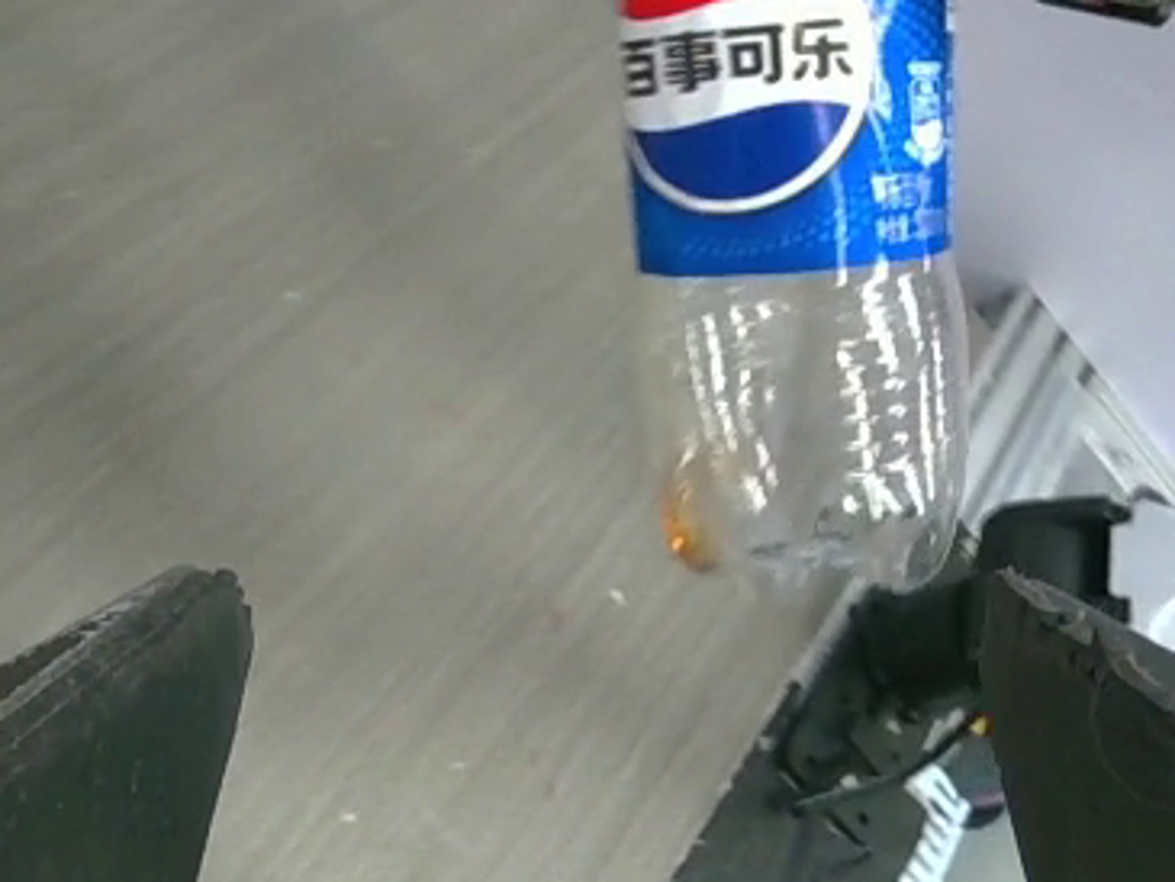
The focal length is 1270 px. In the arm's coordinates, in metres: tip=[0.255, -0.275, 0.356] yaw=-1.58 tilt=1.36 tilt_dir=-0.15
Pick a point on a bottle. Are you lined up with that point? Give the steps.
Bottle: pixel (787, 59)
Spot straight below the gripper: (25, 863)
Gap right in the picture ≈ 0.040 m
Gap up in the picture ≈ 0.104 m
Picture right, in the arm's axes = (cos(yaw), sin(yaw)) = (cos(-1.58), sin(-1.58)) = (-0.009, -1.000)
Picture up, in the arm's axes = (-sin(yaw), cos(yaw)) = (1.000, -0.009)
Move = gap right * picture right + gap up * picture up = 0.040 * (-0.009, -1.000) + 0.104 * (1.000, -0.009) = (0.104, -0.041) m
Target = tip + move = (0.255, -0.275) + (0.104, -0.041) = (0.359, -0.316) m
Length of the move = sqrt(0.104^2 + (-0.041)^2) = 0.112 m
Lined up (within 0.02 m)? 0.112 >= 0.02, so no
